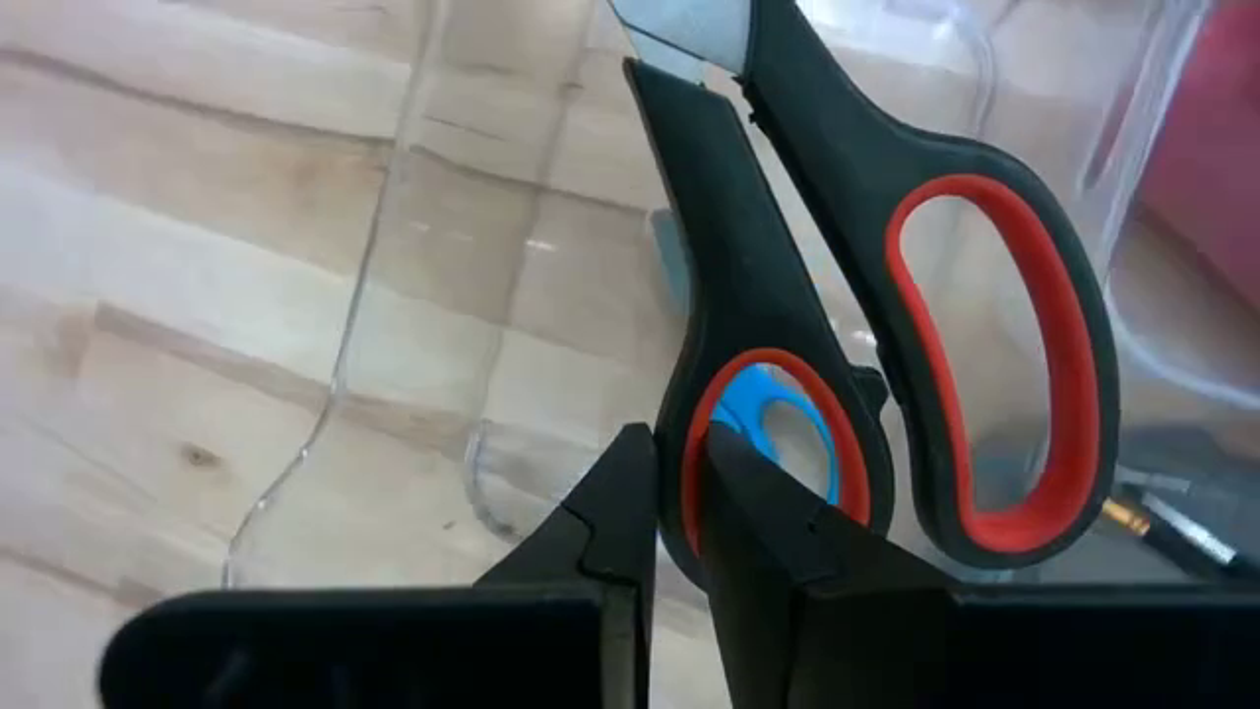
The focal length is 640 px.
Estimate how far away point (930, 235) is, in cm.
22.4
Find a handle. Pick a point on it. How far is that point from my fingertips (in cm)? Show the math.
Where the fingertips would meet: pixel (690, 460), depth ≈ 10.9 cm
Handle: pixel (873, 166), depth ≈ 9.4 cm
Ahead = object depth − fingertip depth = 9.4 − 10.9 = -1.5 cm
Right of the fingertips ≈ 2.5 cm
Down from the fingertips ≈ -4.5 cm
Distance = √(ahead² + right² + down²) = √((-1.5)² + 2.5² + (-4.5)²) = 5.4 cm
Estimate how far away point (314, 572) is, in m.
0.26
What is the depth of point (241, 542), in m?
0.27
